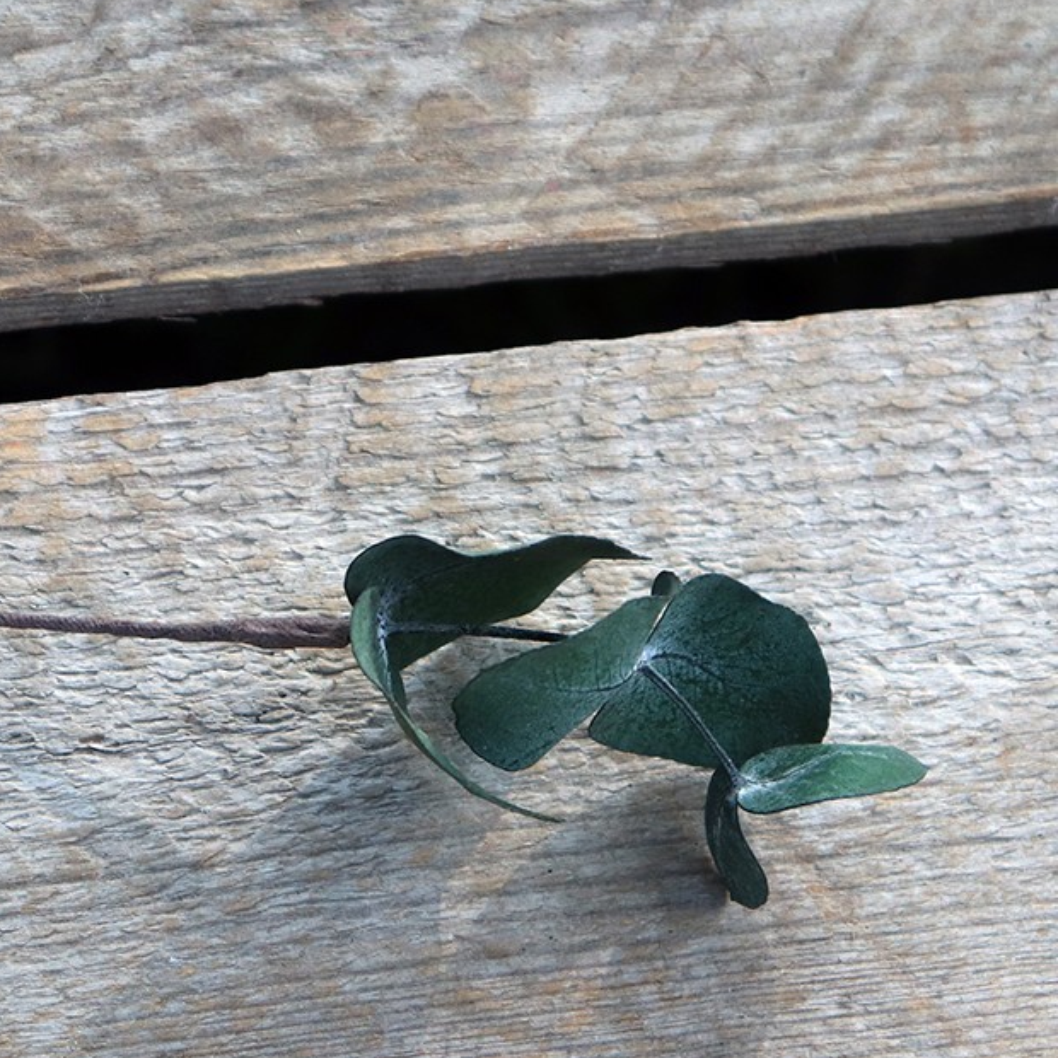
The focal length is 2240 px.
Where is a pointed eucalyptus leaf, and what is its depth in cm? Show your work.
Location: (463, 584)
Endpoints: (354, 604), (633, 553)
Size in the image = sqrt((633 - 354)^2 + (604 - 553)^2) = 284 px
Actual size: about 3.3 cm
Depth = focal length * actual size / size in the image = 2240 * 3.3 / 284 = 26.0 cm
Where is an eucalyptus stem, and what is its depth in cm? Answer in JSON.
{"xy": [173, 628], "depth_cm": 27.4}
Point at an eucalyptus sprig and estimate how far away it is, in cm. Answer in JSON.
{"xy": [596, 673], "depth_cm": 26.2}
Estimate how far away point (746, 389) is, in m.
0.285
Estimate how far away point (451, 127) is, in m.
0.283
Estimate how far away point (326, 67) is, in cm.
28.2
